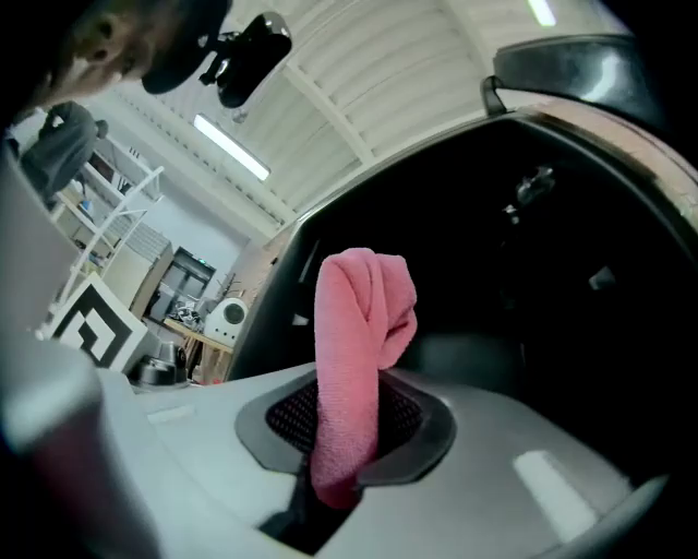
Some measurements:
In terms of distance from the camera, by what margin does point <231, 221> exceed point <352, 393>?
221.9 cm
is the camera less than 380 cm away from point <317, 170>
Yes
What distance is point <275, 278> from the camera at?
20.7 cm
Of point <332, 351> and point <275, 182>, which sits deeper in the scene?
Point <275, 182>
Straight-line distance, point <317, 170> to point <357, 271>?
223.1 cm
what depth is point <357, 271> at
9.0 cm
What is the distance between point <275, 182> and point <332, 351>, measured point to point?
264.9 cm
